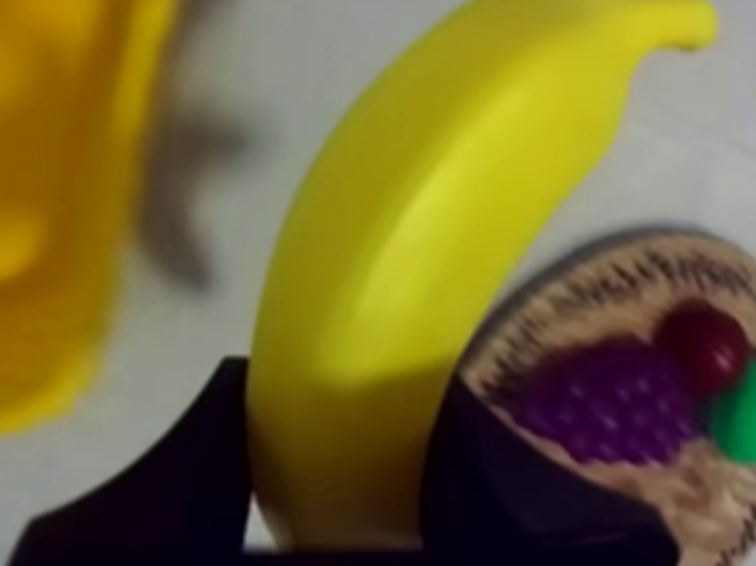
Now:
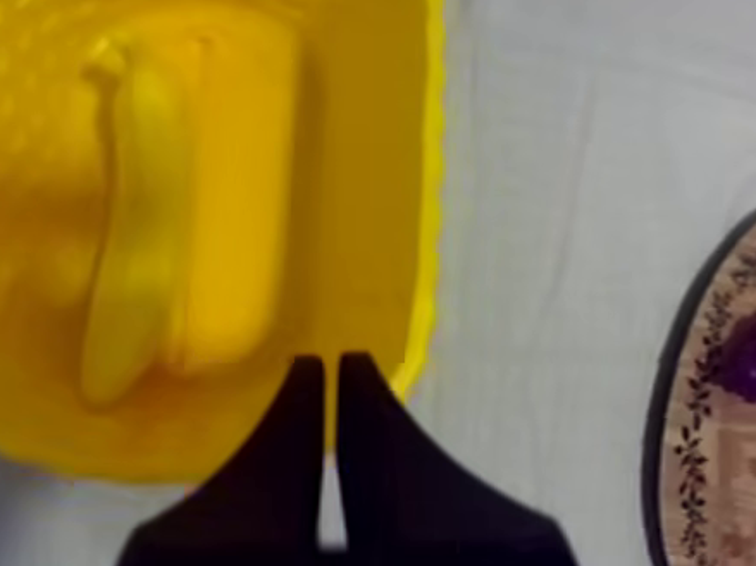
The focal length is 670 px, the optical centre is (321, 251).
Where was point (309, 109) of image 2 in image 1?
[101, 47]
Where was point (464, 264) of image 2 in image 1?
[243, 228]
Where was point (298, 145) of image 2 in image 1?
[87, 82]
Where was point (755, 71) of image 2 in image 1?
[671, 77]
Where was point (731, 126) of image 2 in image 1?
[616, 134]
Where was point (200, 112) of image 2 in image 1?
out of view
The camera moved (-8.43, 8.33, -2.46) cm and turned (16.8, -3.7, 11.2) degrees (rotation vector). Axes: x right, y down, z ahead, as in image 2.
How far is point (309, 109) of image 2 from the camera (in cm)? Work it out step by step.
Same point in image 1: (101, 47)
Lens distortion: too large to triangulate
Depth ≈ 33.0 cm
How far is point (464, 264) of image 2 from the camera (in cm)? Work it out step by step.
Same point in image 1: (243, 228)
Lens distortion: small
With the camera's turn undone = (243, 228) rotated by (-16.8, 3.7, -11.2) degrees = (301, 439)
Shift in y = 439 − 264 = 175 px
Pixels from centre = 439 − 251 = 188 px
Depth = (focal length × move down − pixels from centre × move ahead) / shift = (670 × 8.33 − 188 × (-2.46)) / 175 = (5581.1 − (-462.48)) / 175 = 6043.58 / 175 = 34.5 cm
